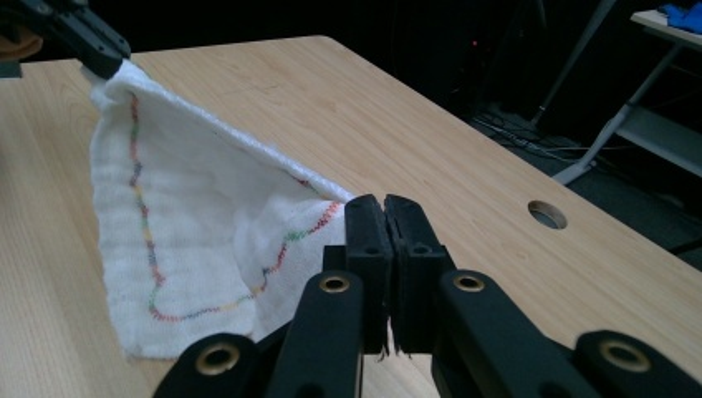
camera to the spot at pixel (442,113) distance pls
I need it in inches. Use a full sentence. Looking through the camera, the spot at pixel (442,113) is about 23 in away.
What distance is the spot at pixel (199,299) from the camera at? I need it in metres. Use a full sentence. Measured from the camera, the spot at pixel (199,299) is 0.25 m away.
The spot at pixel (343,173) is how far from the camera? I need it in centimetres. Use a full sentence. The estimated depth of the spot at pixel (343,173) from the camera is 42 cm.
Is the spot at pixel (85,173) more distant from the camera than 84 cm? nope
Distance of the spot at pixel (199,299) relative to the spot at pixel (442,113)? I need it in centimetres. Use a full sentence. Measured in 3D, the distance from the spot at pixel (442,113) to the spot at pixel (199,299) is 47 cm.
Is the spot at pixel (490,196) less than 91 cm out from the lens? yep
